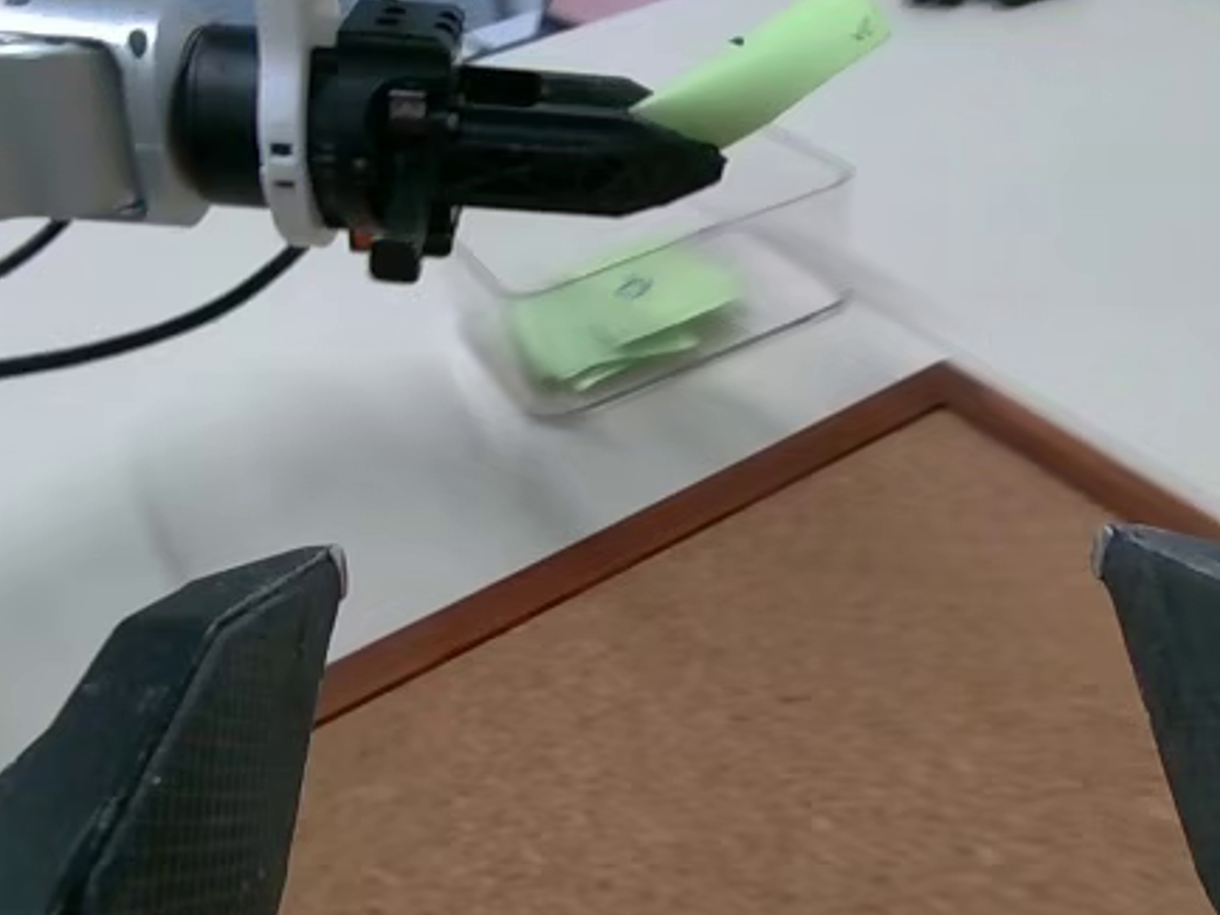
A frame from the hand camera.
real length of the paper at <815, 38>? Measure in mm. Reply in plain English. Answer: From one end to the other, the paper at <815, 38> is roughly 59 mm.
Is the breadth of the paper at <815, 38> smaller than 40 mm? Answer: yes
